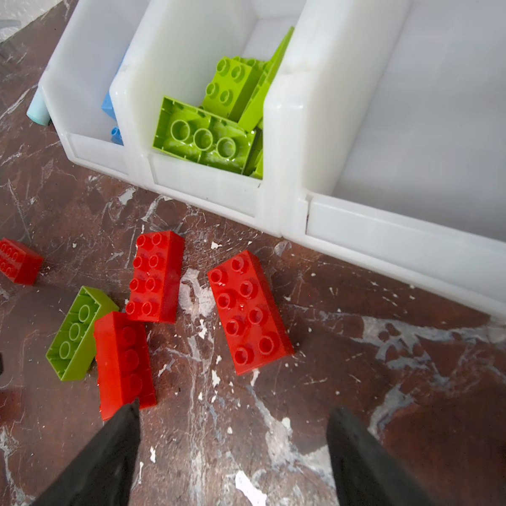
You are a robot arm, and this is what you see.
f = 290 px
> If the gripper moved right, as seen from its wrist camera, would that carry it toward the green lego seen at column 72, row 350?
no
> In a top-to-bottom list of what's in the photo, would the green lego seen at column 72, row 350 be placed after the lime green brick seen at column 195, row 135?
yes
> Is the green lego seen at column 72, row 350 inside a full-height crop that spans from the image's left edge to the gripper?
yes
